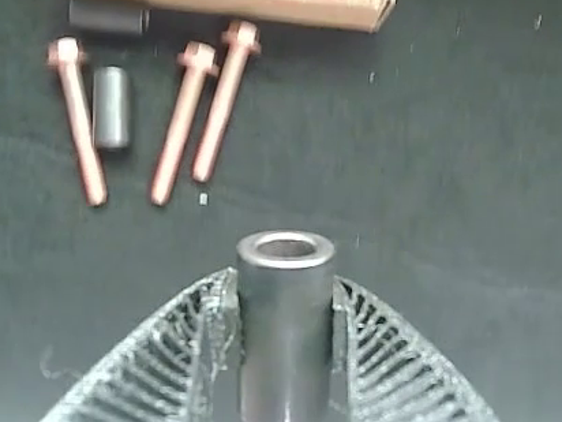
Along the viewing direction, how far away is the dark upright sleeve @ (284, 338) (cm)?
12.1 centimetres
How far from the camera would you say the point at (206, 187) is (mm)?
316 millimetres
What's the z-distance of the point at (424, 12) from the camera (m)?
0.320 metres
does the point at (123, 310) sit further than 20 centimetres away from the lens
Yep
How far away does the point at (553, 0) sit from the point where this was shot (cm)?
32.0 centimetres
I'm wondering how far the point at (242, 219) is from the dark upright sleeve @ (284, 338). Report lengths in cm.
19.6 centimetres
